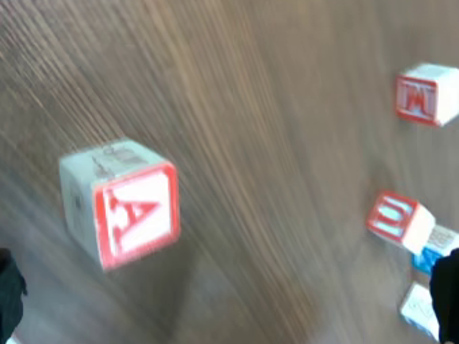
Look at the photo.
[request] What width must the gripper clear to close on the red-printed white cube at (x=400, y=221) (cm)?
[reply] Roughly 4.2 cm.
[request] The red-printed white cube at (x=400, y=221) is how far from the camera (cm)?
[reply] 29.4 cm or so.
